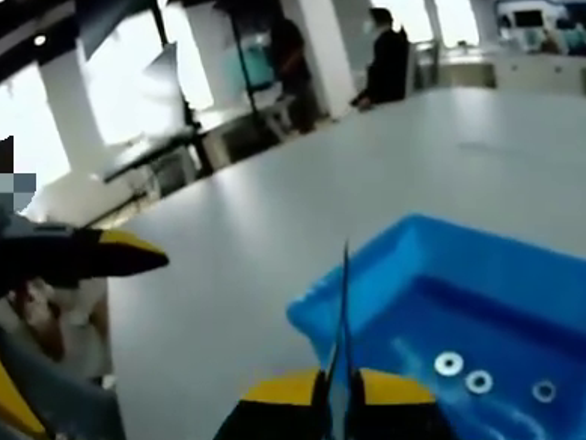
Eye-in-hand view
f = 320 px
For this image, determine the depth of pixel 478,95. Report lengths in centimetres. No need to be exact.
The distance between the lens and pixel 478,95 is 81 cm.
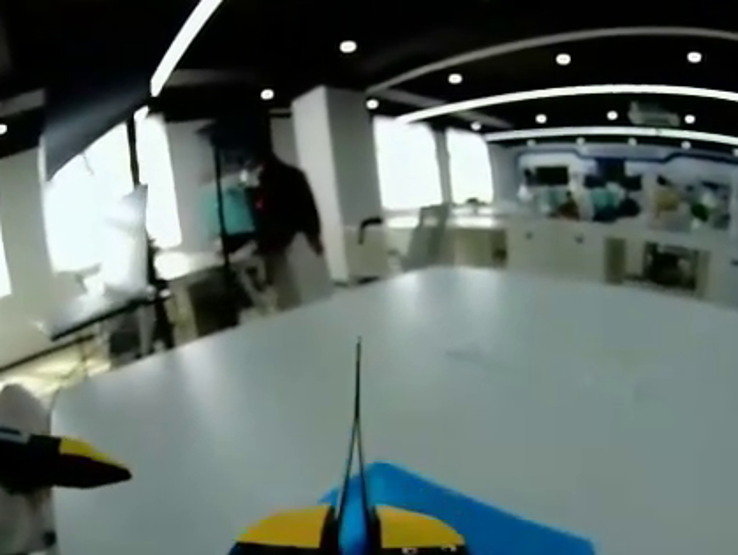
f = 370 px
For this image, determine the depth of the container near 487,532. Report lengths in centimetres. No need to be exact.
The distance between the lens and the container near 487,532 is 18 cm.
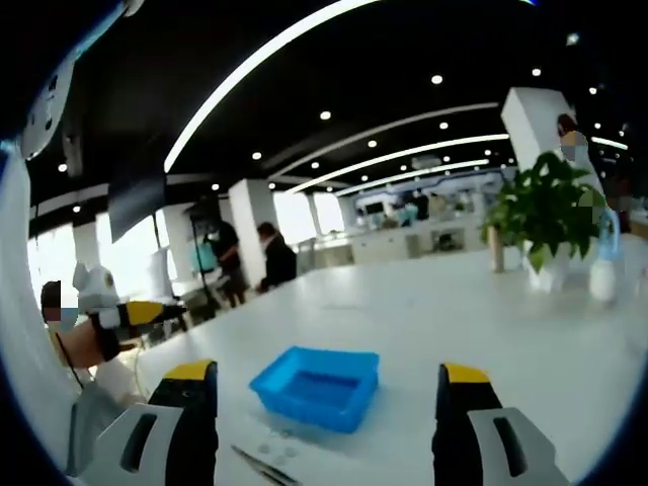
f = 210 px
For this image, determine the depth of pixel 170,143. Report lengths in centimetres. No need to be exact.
The distance between the lens and pixel 170,143 is 182 cm.
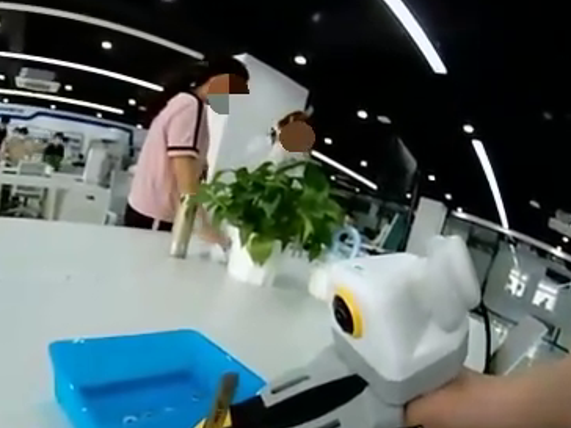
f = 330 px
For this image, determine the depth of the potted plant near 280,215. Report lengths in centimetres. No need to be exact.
The distance between the lens and the potted plant near 280,215 is 76 cm.
